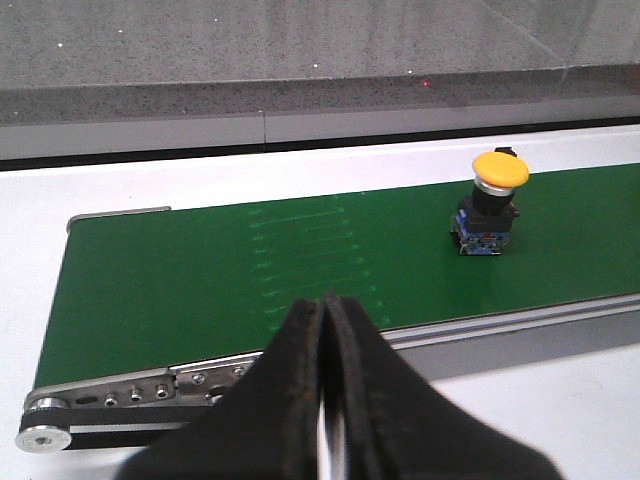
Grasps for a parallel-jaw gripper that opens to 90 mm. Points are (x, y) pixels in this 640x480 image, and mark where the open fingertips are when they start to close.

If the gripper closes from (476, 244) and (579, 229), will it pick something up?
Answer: No

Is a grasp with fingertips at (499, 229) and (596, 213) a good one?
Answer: No

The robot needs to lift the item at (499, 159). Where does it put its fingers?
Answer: [[454, 202], [524, 195]]

